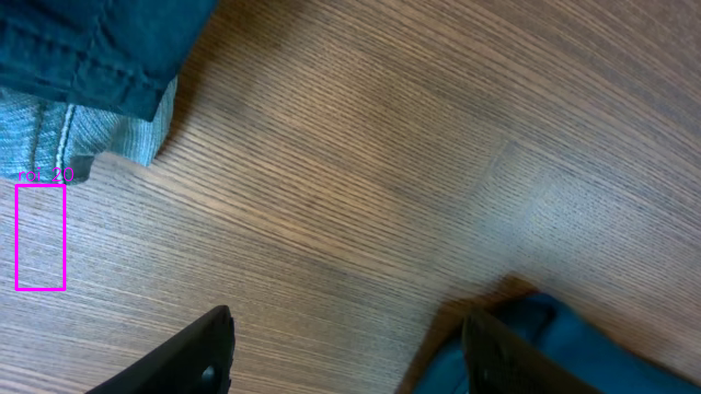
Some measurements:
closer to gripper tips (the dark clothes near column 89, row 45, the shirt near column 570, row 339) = The dark clothes.
